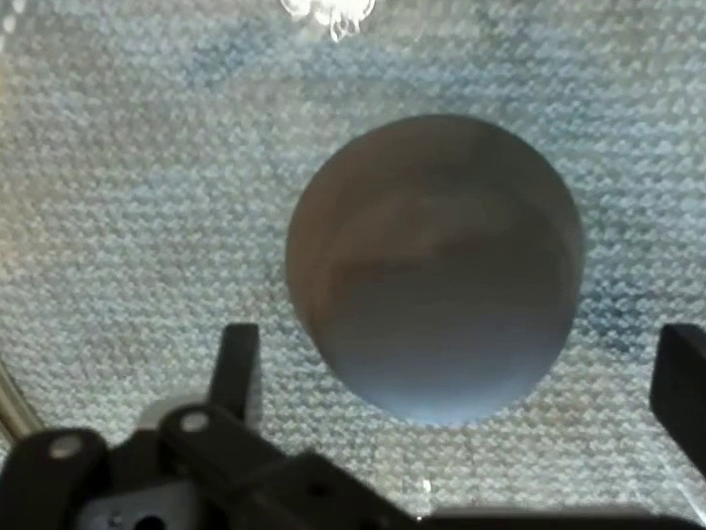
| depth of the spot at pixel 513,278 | 13.6cm |
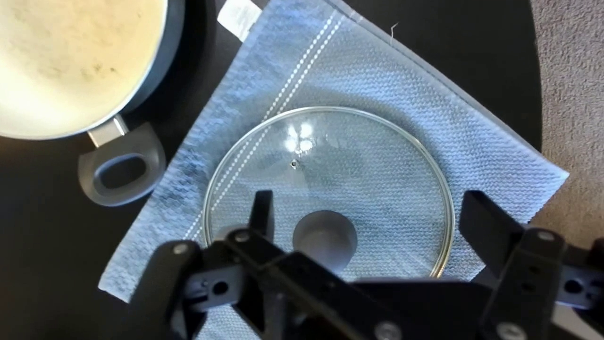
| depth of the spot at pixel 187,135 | 35.5cm |
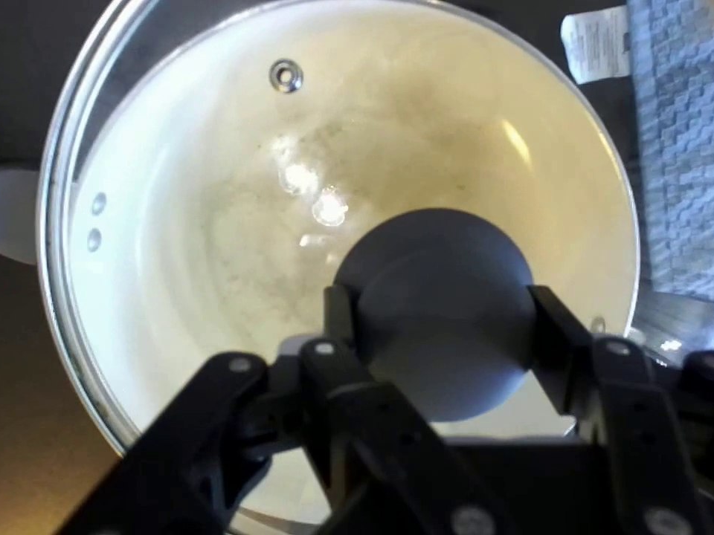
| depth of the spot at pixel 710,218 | 31.9cm |
